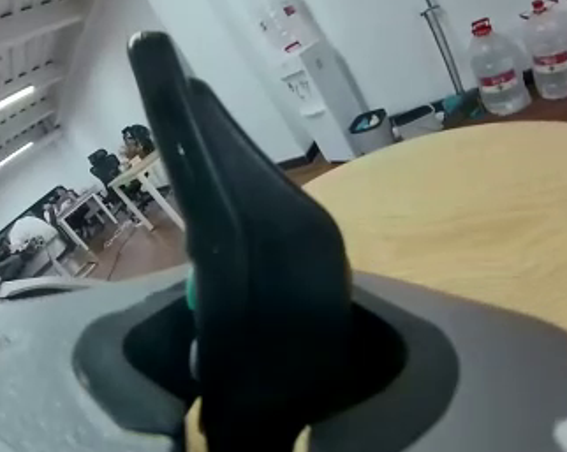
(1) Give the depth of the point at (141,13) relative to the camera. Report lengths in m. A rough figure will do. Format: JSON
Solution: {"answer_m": 1.6}
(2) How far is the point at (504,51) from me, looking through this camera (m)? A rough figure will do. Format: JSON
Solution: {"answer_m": 0.9}
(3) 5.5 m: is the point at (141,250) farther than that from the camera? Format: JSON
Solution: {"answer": false}
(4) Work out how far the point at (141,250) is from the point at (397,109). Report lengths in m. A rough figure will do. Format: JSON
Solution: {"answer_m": 2.7}
